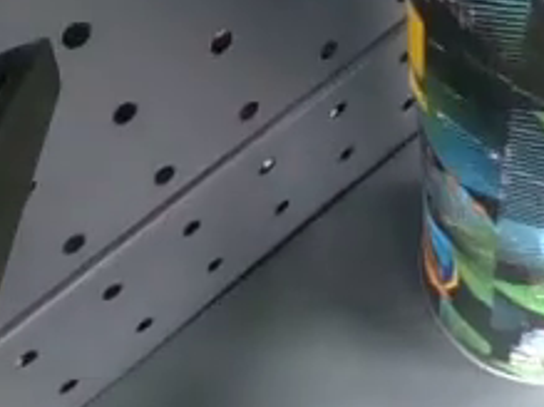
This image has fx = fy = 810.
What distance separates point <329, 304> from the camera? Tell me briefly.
That's 23.1 cm.
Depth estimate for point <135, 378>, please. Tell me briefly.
Around 22.8 cm.
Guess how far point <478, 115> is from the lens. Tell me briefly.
Looks like 12.5 cm.
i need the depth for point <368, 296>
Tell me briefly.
Somewhere near 23.1 cm.
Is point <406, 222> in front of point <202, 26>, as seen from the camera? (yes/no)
no
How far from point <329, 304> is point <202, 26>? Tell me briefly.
It's about 9.9 cm.
